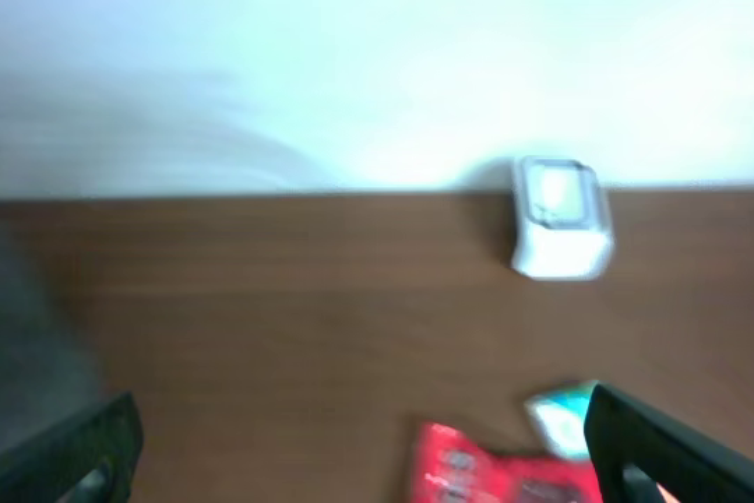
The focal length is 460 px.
Q: Checking alignment with the shiny red packet at <460, 475>: does the arm go left or right? Tell me briefly.
A: Horizontally, the shiny red packet at <460, 475> is offset from the gripper to the right.
Q: Tool tip moves 93 millimeters along its heading. Still short of the shiny red packet at <460, 475> afterwards?
A: yes
